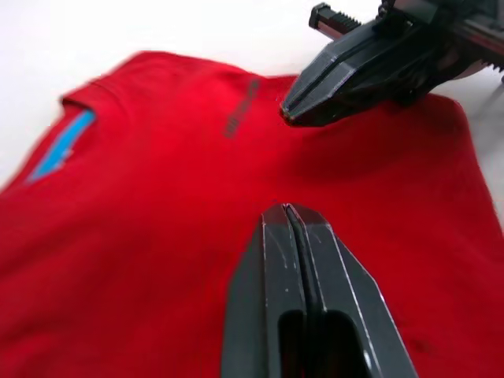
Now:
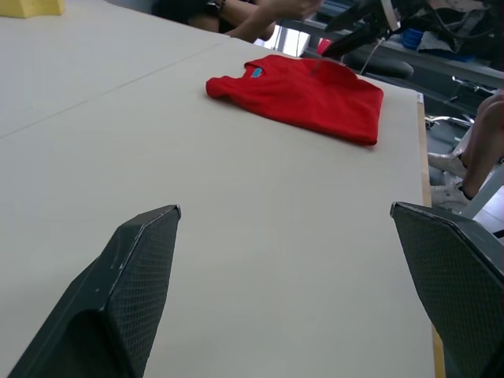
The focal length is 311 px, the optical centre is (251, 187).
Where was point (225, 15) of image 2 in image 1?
out of view
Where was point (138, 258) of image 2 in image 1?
on the gripper
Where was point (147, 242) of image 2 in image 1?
on the gripper
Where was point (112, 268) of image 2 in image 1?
on the gripper
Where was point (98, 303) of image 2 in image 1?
on the gripper
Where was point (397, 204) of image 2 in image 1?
on the gripper
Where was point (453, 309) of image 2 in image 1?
on the gripper
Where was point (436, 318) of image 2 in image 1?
on the gripper
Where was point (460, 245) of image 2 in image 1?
on the gripper
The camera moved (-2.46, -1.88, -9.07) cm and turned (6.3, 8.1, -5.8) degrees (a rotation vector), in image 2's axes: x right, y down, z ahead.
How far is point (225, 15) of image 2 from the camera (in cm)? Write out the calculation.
In image 1: out of view, so can't triangulate
Estimated depth ≈ 94.4 cm
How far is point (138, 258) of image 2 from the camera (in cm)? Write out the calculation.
In image 1: it moves with the camera, so can't triangulate
Estimated depth ≈ 6.8 cm
